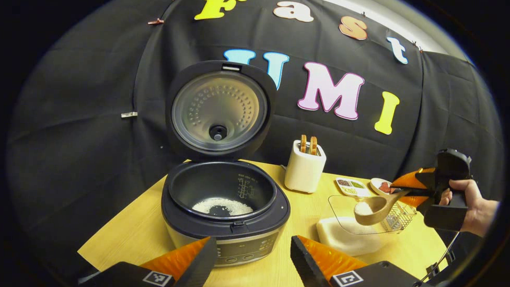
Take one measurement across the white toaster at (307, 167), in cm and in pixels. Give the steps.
Physical span ≈ 13.0 cm
Opposite edges: (287, 163), (322, 171)
Apparent span = √((322 - 287)² + (171 - 163)²) = 36 px
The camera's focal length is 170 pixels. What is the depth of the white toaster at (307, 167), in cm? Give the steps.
Distance = focal length · physical span / apparent span = 170 · 13.0 / 36 = 61.4 cm
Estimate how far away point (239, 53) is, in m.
0.671
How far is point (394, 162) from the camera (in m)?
0.796
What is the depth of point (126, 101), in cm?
63.7
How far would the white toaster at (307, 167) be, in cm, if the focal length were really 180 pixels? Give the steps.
Distance = focal length · physical span / apparent span = 180 · 13.0 / 36 = 65.0 cm
